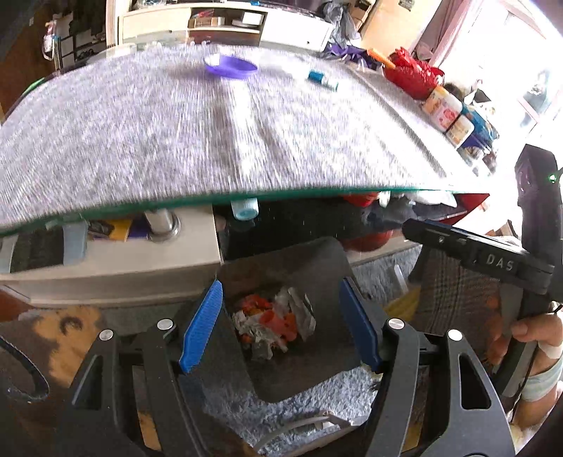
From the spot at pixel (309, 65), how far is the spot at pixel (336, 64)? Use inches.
5.1 inches.
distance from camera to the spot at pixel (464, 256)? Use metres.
0.105 metres.
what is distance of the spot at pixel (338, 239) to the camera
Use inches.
14.4 inches.
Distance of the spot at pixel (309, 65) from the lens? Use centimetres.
34.4 centimetres.
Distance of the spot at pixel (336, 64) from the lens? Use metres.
0.410 metres.
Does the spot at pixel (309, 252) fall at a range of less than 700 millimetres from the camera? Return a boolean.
True
